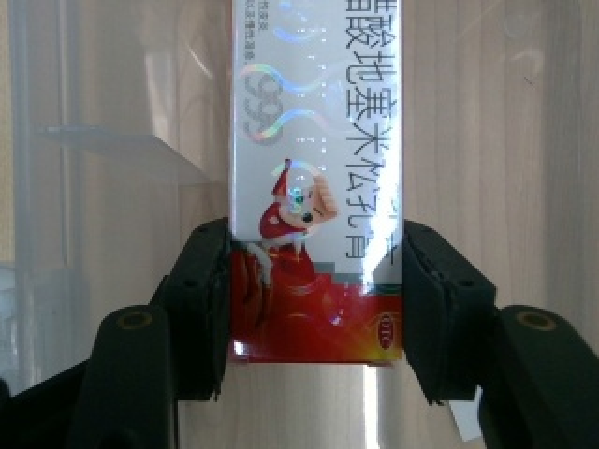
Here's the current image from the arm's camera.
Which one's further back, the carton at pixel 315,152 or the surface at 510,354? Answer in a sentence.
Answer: Measured from the camera, the farther of the carton at pixel 315,152 and the surface at 510,354 is the carton at pixel 315,152.
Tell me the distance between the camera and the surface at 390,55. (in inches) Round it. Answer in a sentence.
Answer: Measured from the camera, the surface at 390,55 is 4 inches away.
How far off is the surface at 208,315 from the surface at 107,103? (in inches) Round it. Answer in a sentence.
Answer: Between the surface at 107,103 and the surface at 208,315, the distance is 5 inches.
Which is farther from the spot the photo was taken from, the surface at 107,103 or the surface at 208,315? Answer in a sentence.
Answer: Measured from the camera, the farther of the surface at 107,103 and the surface at 208,315 is the surface at 107,103.
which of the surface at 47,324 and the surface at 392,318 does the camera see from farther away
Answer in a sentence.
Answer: Ranking the surface at 47,324 and the surface at 392,318 by depth, the farther comes out as the surface at 47,324.
